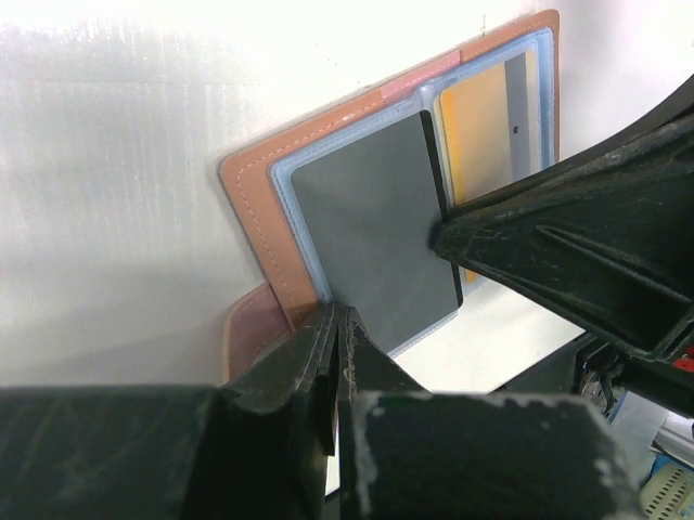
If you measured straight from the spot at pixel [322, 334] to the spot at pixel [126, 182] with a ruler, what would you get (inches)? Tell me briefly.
approx 2.4 inches
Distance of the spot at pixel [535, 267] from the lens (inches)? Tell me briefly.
Roughly 5.9 inches.
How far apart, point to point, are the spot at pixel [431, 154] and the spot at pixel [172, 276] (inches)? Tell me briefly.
3.8 inches or so.
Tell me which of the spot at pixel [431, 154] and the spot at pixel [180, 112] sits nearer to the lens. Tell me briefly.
The closer one is the spot at pixel [180, 112].
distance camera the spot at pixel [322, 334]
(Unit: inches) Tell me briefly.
4.3 inches.
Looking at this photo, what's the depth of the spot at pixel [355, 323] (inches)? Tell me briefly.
That's 4.7 inches.
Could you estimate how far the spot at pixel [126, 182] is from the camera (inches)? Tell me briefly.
Roughly 4.1 inches from the viewpoint.
